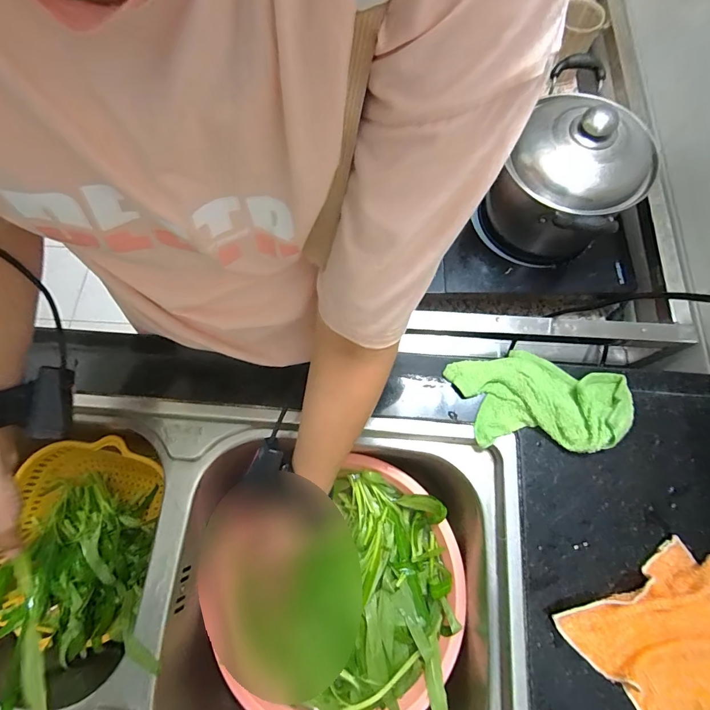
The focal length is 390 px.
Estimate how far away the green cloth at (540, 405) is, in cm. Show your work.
Edge pixels: (443, 376), (629, 387)
Physical size: about 20.8 cm
Size in the image = sqrt((629 - 443)^2 + (387 - 376)^2) = 186 px
Distance from the camera = focal length * physical size / size in the image = 390 * 20.8 / 186 = 43.6 cm
